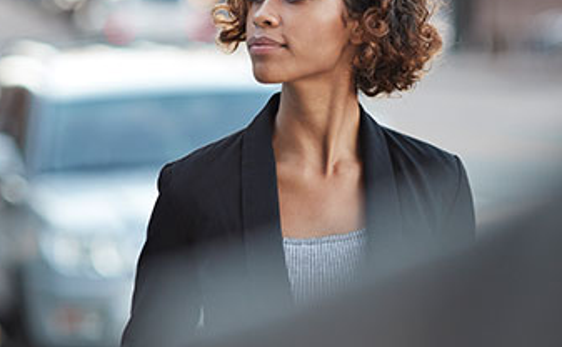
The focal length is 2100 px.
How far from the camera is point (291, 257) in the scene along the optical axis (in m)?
1.41

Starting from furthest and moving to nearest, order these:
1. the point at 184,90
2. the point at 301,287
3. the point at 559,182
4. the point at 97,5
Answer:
the point at 97,5, the point at 184,90, the point at 301,287, the point at 559,182

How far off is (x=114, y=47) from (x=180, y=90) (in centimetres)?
391

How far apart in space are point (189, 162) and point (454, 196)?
7.7 inches

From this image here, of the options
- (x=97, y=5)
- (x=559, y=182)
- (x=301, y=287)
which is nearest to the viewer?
(x=559, y=182)

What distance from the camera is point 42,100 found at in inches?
400

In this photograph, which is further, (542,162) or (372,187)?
(372,187)

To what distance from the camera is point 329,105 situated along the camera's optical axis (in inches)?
61.2

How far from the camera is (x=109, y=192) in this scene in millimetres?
9493

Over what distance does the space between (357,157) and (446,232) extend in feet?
0.63

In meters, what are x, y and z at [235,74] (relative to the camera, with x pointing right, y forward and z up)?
(-0.16, 7.47, 0.35)

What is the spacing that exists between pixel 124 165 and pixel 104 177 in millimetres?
128

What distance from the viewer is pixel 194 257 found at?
147cm

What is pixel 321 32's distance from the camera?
1.53 meters

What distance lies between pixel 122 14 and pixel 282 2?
3314cm

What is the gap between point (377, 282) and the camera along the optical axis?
623 millimetres

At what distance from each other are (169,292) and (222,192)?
9cm

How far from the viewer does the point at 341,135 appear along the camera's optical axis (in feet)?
5.09

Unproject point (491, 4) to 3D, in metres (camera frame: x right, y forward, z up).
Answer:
(5.19, 51.86, 4.18)

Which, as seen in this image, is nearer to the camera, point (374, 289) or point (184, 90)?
point (374, 289)

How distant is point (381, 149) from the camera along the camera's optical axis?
5.11 ft

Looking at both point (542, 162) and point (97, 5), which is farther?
point (97, 5)

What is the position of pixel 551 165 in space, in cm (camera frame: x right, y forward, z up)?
(7, 57, 0)
